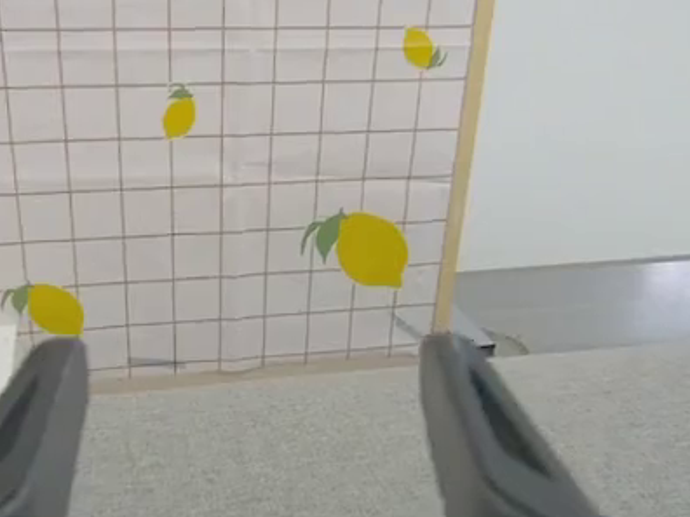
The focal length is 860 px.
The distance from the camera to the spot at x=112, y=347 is 879 millimeters.
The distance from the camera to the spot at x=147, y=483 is 303 millimeters.
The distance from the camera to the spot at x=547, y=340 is 1210 millimeters.
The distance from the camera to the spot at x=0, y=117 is 750 millimeters.
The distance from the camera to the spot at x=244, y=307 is 908 millimeters.
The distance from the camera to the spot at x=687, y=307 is 1328 millimeters.
